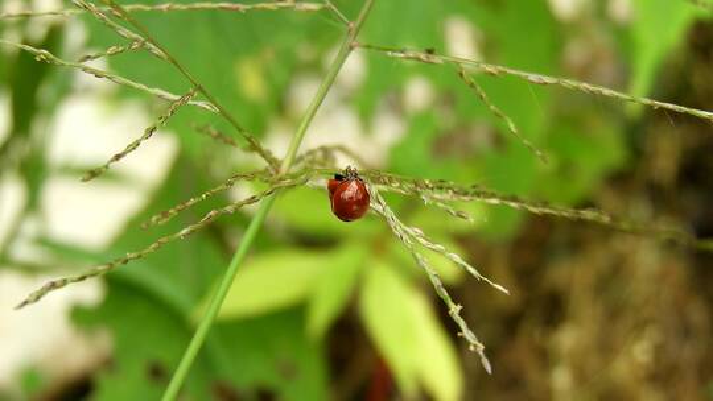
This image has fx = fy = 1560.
If you measured the grass spikelet at [152, 246] with a tape, what would you get along its longest side? In inches, please.
Answer:
1.4
What's the z-distance of the ladybug's shell at [349, 198] from the camera? In inches, please.
Answer:
7.3
